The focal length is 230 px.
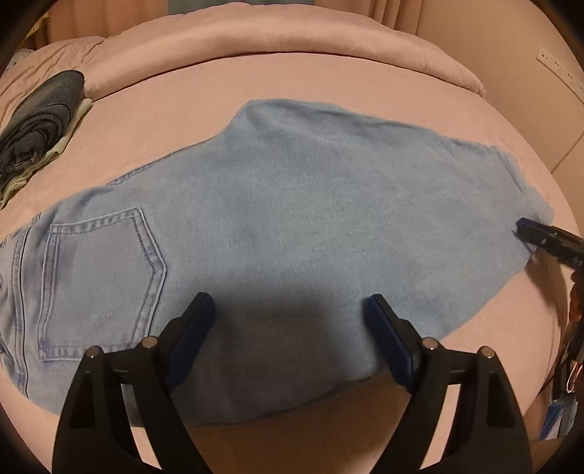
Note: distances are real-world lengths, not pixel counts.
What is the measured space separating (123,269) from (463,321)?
0.670 ft

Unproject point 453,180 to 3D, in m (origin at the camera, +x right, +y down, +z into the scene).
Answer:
(0.148, -0.055, 0.163)

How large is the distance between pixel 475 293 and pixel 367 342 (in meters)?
0.089

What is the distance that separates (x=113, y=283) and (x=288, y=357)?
0.341 feet

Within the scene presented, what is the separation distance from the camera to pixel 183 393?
7.8cm

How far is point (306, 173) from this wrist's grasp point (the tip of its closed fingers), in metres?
0.081

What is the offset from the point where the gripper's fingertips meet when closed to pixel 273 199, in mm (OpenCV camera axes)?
(-11, -59, 2)

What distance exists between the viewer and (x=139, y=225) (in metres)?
0.115

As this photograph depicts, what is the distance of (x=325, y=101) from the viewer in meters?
0.224

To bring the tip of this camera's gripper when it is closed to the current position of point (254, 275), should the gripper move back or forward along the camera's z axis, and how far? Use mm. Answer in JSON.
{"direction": "back", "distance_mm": 22}

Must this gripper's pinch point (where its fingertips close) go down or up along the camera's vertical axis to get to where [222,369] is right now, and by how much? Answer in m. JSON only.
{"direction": "down", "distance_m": 0.025}

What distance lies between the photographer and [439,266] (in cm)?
11.9

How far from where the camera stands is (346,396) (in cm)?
8.4

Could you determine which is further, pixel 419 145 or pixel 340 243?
pixel 419 145

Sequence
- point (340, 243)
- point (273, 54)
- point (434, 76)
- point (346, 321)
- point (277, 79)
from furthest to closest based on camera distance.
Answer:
point (434, 76) → point (273, 54) → point (277, 79) → point (340, 243) → point (346, 321)

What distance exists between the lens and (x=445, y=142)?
19.5cm

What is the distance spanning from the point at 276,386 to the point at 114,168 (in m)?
0.216

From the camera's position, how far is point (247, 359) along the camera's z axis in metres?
0.090

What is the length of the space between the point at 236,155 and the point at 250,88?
158 mm

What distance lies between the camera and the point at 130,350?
60 millimetres

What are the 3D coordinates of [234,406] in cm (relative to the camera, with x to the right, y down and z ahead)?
(-2.6, 7.5, 7.8)

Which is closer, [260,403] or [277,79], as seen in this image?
[260,403]

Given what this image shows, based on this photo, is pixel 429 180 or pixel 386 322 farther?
pixel 429 180

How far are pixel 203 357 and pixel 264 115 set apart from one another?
0.166 m

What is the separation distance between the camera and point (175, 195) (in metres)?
0.128

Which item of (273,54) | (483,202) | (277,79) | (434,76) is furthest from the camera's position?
(434,76)

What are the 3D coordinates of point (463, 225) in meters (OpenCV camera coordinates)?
(0.133, -0.011, 0.138)
